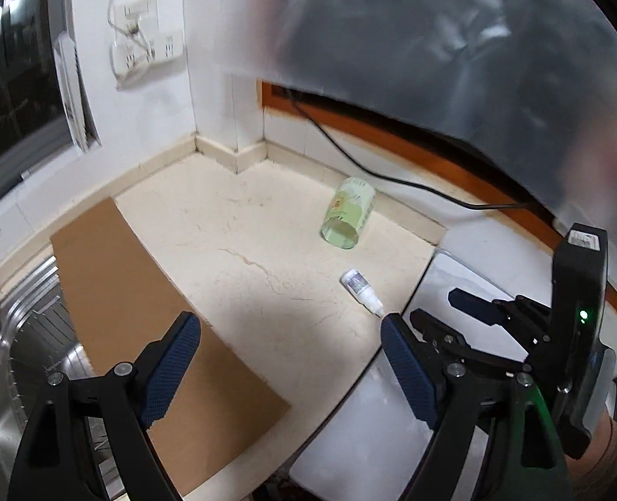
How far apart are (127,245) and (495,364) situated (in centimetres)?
53.0

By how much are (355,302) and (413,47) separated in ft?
1.116

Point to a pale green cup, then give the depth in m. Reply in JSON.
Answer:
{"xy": [349, 215], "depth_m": 0.398}

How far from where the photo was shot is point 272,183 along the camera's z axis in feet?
1.757

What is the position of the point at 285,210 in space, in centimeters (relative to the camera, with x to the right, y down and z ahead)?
(-4.2, -7.4, 48.7)

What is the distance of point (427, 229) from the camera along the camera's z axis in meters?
0.437

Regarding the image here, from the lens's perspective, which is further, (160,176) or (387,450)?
(160,176)

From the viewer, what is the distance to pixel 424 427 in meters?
0.261

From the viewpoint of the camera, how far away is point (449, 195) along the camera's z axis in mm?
374

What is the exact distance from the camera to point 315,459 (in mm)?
237

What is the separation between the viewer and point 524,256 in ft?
1.065

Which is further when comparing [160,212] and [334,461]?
[160,212]

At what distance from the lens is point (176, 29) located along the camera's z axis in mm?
380

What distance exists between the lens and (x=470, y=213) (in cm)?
36.2

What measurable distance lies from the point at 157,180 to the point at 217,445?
22.02 inches

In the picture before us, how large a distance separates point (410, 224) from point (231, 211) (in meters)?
0.329

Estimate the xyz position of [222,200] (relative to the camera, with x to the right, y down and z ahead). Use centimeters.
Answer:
(-16.8, -9.8, 49.8)

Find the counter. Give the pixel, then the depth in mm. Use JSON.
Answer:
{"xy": [230, 228], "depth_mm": 450}

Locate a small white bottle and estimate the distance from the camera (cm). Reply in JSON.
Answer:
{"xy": [359, 288], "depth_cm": 37.5}

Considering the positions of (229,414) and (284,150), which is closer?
(229,414)

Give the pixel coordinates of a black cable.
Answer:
(368, 172)
